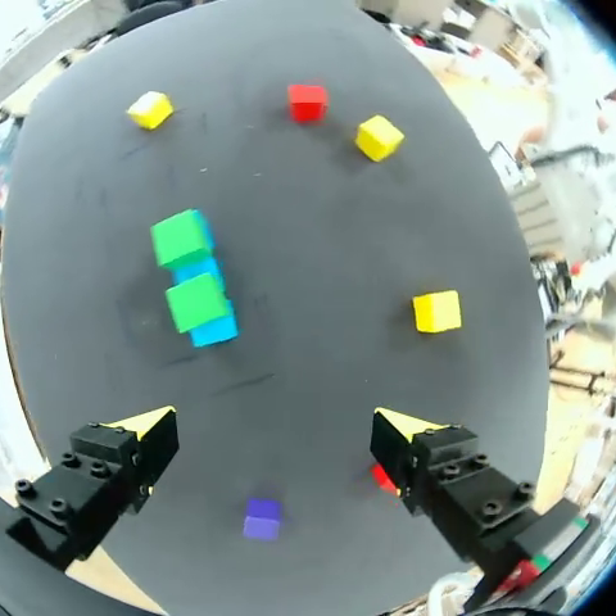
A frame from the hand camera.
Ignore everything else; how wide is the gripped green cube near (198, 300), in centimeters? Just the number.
3.6

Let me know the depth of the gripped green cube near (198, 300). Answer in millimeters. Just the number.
167

